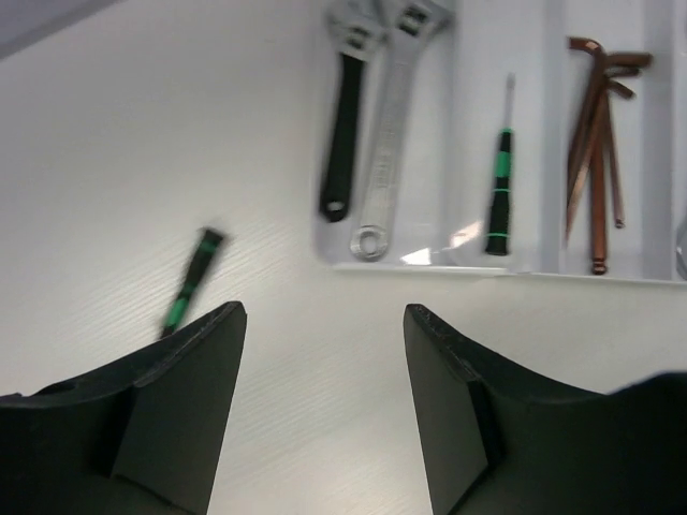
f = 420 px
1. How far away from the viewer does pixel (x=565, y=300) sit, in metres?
0.32 m
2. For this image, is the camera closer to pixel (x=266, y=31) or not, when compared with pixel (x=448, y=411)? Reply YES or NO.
NO
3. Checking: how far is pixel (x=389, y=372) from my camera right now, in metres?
0.32 m
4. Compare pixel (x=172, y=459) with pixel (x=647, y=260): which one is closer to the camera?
pixel (x=172, y=459)
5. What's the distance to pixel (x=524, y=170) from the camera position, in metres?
0.32 m
